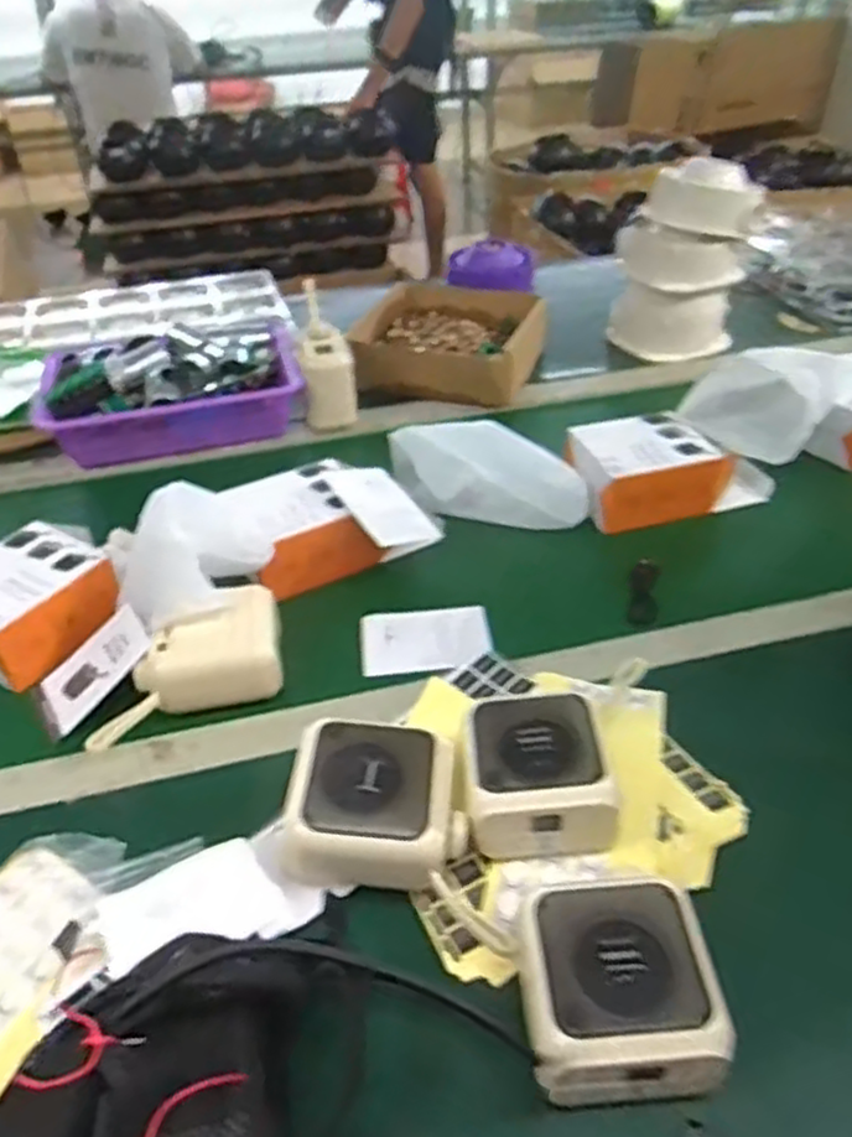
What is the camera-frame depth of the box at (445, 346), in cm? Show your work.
Edges: (348, 333), (542, 354)
Real size across the view ≈ 24.0 cm
Size in pixels = √((542 - 348)² + (354 - 333)²) = 195 px
Focal length ≈ 830 px
Distance = focal length · real size / size in pixels = 830 · 24.0 / 195 = 102.2 cm
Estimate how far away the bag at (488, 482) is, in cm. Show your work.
Edges: (390, 456), (587, 487)
Real size across the view ≈ 18.5 cm
Size in pixels = √((587 - 390)² + (487 - 456)²) = 199 px
Distance = focal length · real size / size in pixels = 830 · 18.5 / 199 = 77.2 cm
